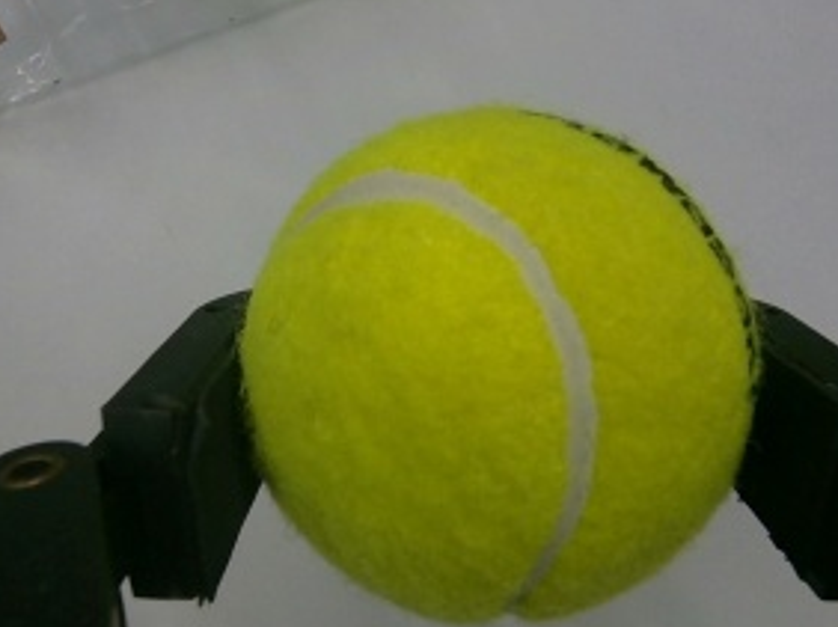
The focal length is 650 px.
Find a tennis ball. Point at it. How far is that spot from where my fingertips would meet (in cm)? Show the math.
Where the fingertips would meet: pixel (480, 331), depth ≈ 11.2 cm
Tennis ball: pixel (497, 346), depth ≈ 6.2 cm
Ahead = object depth − fingertip depth = 6.2 − 11.2 = -5.0 cm
Right of the fingertips ≈ -0.2 cm
Down from the fingertips ≈ -0.2 cm
Total distance = √(ahead² + right² + down²) = √((-5.0)² + (-0.2)² + (-0.2)²) = 5.0 cm
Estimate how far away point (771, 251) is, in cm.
22.2
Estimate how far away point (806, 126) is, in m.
0.240
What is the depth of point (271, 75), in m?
0.231
